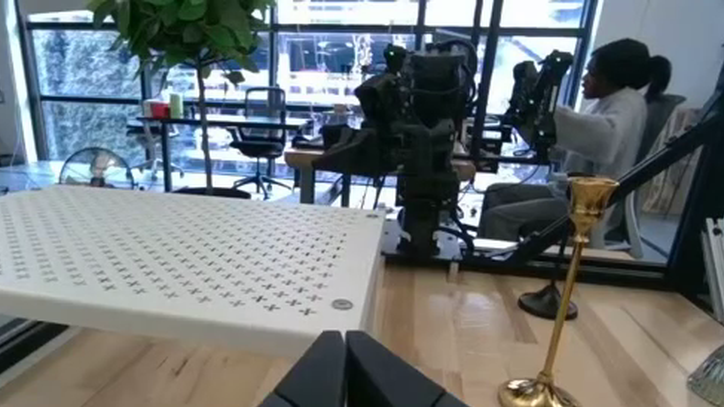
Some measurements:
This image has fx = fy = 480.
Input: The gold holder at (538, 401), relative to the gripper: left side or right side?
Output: right
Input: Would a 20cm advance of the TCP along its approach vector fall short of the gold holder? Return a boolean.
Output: true
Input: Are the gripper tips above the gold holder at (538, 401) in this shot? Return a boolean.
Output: true
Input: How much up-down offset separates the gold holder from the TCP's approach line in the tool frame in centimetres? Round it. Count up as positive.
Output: -18
